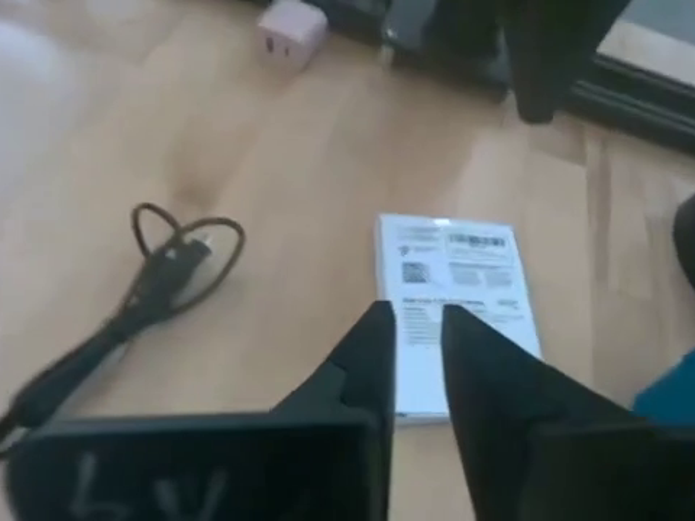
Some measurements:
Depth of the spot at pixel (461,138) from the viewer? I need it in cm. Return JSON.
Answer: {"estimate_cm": 34.3}
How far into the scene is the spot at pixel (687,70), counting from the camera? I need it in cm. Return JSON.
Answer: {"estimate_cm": 44.8}
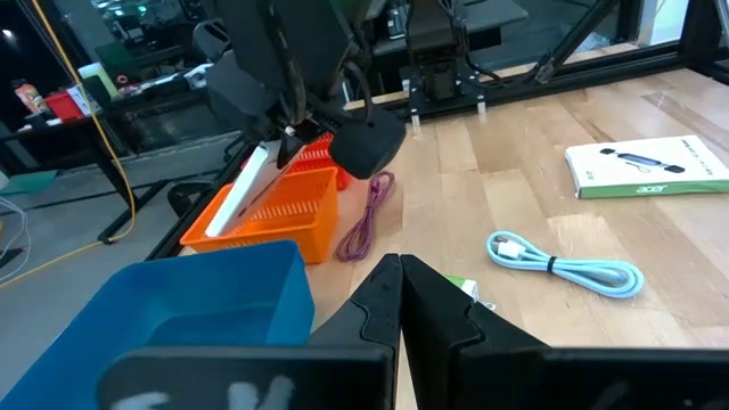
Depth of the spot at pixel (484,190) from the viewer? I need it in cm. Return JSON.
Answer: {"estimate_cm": 41.5}
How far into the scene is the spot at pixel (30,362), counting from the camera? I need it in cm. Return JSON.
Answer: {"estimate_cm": 161.9}
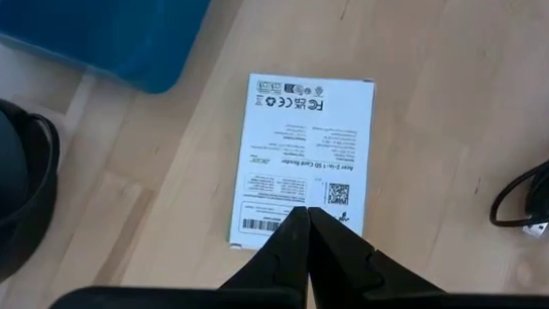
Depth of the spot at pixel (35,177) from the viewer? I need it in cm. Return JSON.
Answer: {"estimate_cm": 21.6}
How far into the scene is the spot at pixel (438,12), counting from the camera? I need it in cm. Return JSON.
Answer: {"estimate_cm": 24.1}
